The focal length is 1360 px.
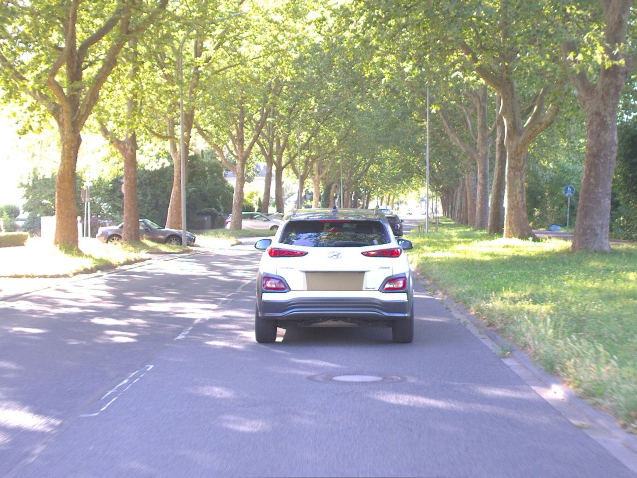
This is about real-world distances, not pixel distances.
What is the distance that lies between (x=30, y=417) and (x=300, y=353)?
15.7 feet

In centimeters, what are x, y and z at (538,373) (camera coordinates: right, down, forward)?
(212, 129, 1312)

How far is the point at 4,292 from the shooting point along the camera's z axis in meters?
24.7

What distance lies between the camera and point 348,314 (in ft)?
47.8

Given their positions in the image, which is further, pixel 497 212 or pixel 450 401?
pixel 497 212

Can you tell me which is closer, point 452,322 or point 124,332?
point 124,332

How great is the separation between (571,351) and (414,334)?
82.5 inches

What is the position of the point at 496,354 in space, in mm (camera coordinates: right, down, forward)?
(1911, 1232, 14653)

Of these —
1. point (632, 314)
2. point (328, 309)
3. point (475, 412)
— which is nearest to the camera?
point (475, 412)

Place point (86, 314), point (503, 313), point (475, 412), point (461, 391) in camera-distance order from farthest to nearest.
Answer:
point (86, 314), point (503, 313), point (461, 391), point (475, 412)

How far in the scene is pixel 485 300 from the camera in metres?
20.3

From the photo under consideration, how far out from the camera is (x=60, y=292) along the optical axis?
25059mm

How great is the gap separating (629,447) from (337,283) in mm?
5965

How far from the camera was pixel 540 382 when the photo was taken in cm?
1250

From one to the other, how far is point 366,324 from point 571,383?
350cm

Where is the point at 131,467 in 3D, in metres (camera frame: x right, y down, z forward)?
(-1.12, 1.35, 8.18)

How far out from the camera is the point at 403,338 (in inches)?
593

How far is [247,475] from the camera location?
26.3ft

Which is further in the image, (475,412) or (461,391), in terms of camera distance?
(461,391)

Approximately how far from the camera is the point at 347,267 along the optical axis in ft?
47.8

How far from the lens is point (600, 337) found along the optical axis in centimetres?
1417

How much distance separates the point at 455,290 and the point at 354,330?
9.24 m

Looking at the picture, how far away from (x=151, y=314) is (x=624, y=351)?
8962 millimetres
